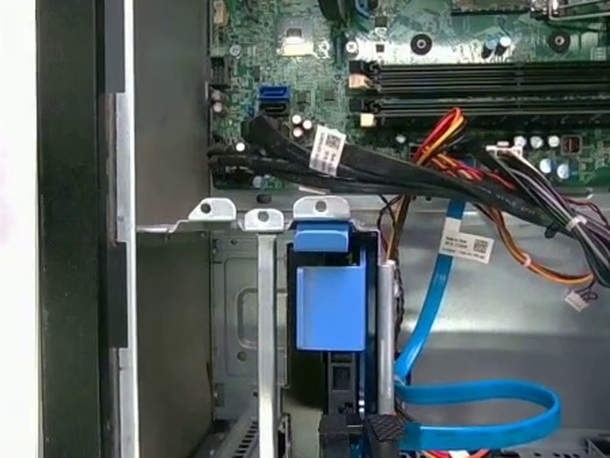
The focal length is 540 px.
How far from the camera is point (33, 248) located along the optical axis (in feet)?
1.142

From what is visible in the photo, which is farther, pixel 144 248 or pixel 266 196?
pixel 266 196

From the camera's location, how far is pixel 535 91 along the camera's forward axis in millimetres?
284

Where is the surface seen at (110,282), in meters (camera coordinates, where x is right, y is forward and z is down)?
(-0.058, 0.162, 0.016)

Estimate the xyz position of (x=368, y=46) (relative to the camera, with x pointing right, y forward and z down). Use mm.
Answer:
(36, 302, -102)

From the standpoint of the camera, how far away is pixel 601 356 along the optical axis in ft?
1.006

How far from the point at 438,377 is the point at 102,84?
248 mm

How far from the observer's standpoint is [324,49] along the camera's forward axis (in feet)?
0.999

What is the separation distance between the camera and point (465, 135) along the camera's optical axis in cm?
29.3

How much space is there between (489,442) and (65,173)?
0.150 metres

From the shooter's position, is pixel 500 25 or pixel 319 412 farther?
pixel 500 25

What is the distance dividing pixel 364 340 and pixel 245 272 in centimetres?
16.9

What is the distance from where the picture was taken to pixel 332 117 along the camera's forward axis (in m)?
0.304

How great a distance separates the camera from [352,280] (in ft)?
0.545

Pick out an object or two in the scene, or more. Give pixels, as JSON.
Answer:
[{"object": "blue flat wire", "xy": [489, 396]}]

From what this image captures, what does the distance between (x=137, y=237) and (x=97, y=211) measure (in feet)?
0.048

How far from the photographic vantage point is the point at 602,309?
12.02 inches
